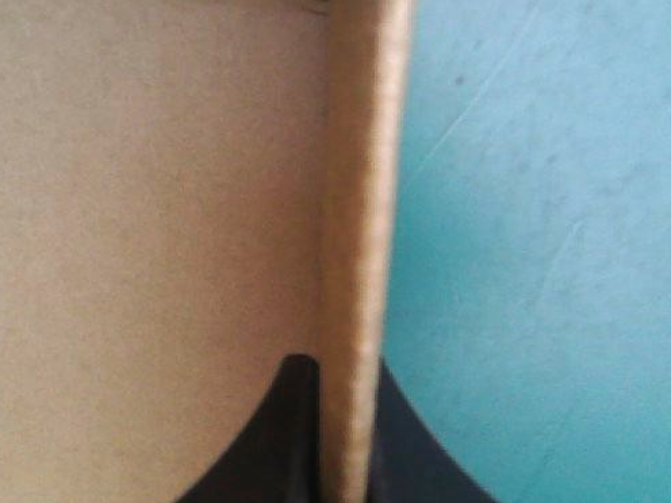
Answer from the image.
Range to the point at column 232, row 85? Roughly is fine. ~16cm.
closer one? the point at column 241, row 463 / the point at column 568, row 341 The point at column 241, row 463.
I'd like the distance from the camera to the point at column 207, row 202. Roughly is fine. ~17cm.
distance camera the point at column 525, row 22
Roughly is fine. ~16cm.
Estimate how far from the lens the point at column 77, row 45 is. Roughly is fine. ~16cm.
